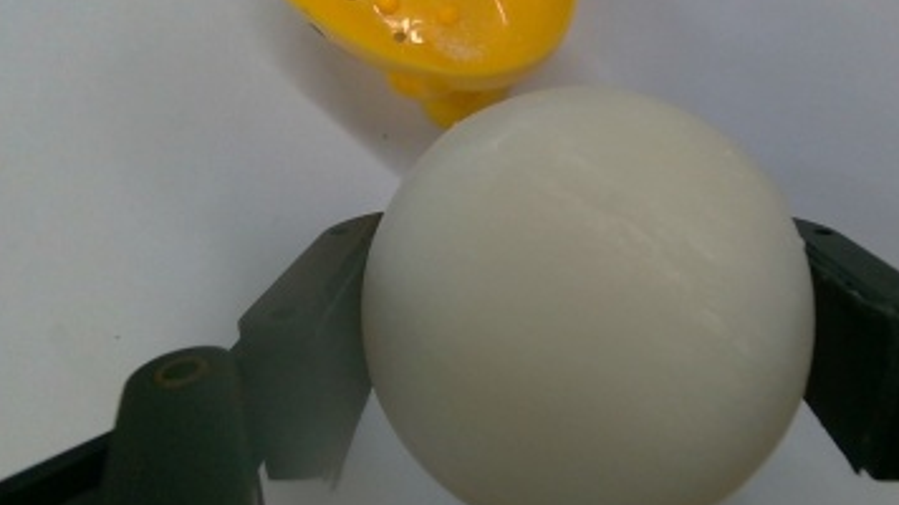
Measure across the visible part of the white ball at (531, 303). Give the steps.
Actual size ≈ 6.2 cm
Edge pixels: (364, 303), (811, 303)
Size in pixels = 811 - 364 = 447 px
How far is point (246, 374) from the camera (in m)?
0.066
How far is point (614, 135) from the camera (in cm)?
7.4
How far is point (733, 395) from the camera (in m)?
0.068
